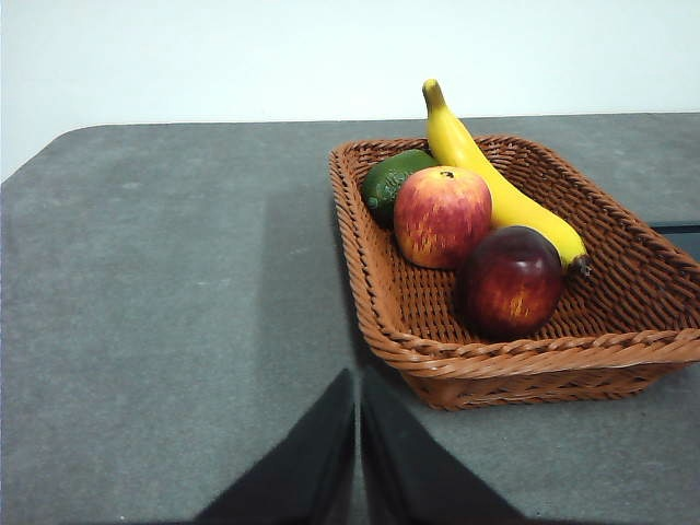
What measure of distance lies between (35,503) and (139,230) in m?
0.26

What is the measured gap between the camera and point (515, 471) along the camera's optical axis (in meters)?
0.24

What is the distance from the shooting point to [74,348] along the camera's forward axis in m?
0.31

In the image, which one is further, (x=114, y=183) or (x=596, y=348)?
(x=114, y=183)

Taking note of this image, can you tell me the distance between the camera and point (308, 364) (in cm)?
29.8

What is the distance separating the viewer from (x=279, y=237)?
16.87 inches

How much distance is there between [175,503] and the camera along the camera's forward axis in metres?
0.22

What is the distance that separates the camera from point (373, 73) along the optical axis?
698 millimetres

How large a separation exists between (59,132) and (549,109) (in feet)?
2.32

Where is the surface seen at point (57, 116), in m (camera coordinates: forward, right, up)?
(0.671, -0.405, 0.198)

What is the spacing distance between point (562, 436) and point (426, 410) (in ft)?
0.23

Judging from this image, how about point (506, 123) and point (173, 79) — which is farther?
point (506, 123)

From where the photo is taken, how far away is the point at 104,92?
2.176 feet

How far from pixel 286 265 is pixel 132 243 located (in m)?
0.13

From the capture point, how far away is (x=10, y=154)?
68.8 centimetres

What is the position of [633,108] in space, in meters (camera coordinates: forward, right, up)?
(0.782, 0.431, 0.242)

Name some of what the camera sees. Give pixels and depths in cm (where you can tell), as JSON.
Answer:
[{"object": "yellow banana", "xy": [490, 179]}, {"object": "dark maroon plum", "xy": [509, 280], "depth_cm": 27.3}, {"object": "red-orange fruit", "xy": [442, 214], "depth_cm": 33.1}, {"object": "brown wicker basket", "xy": [383, 317], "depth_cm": 23.3}, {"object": "green fruit", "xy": [391, 181], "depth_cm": 39.6}]

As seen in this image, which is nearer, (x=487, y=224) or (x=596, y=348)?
(x=596, y=348)
